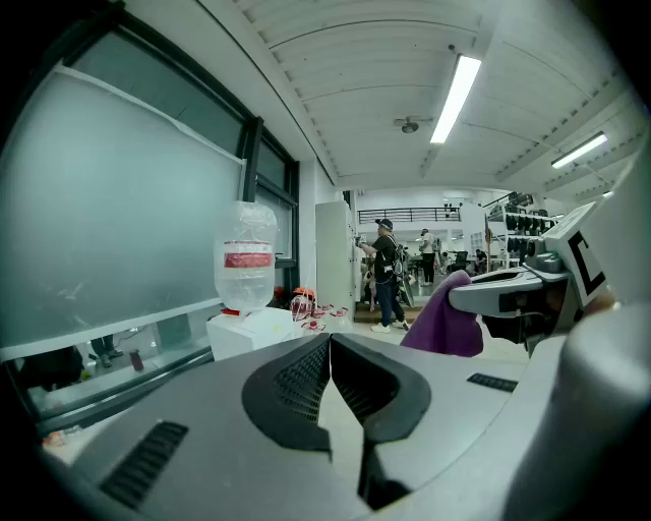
Not the pixel distance, the real one: how far is the dispenser seen at (249, 330) from the point at (342, 385)?
A. 53.3 centimeters B. 106.3 centimeters
Answer:
A
distance camera the point at (369, 307)
A. 135.6 centimeters B. 509.7 centimeters C. 263.0 centimeters D. 988.1 centimeters
Answer:
C
Depth estimate for the point at (261, 362), please.
A. 10.2 centimeters B. 6.3 centimeters C. 16.4 centimeters
Answer:
B
